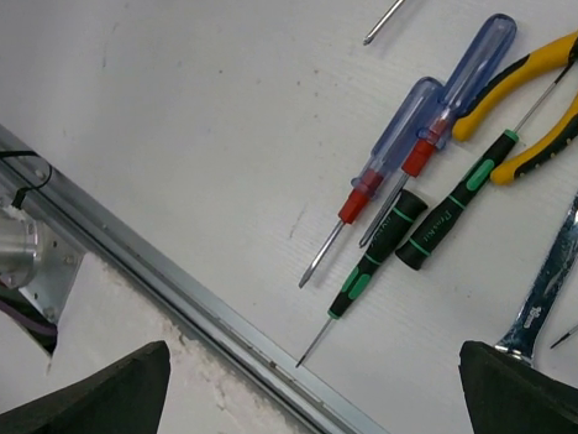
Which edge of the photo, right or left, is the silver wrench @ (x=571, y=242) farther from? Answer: left
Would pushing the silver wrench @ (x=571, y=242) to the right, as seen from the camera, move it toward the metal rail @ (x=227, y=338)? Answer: no
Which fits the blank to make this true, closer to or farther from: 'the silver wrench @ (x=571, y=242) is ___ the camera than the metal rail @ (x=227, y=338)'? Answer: closer to
